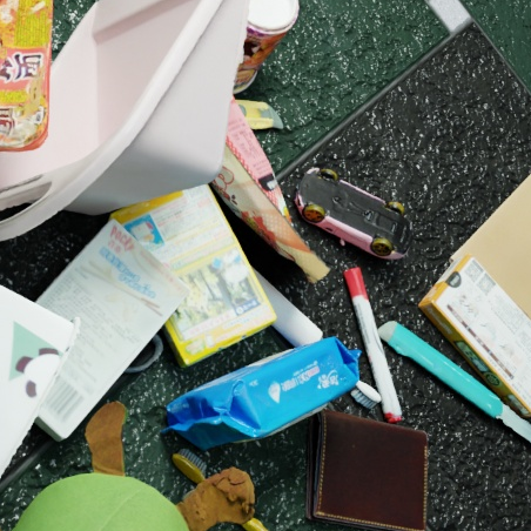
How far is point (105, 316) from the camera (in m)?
0.81
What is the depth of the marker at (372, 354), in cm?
98.4
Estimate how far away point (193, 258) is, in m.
0.87
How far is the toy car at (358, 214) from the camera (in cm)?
101.5
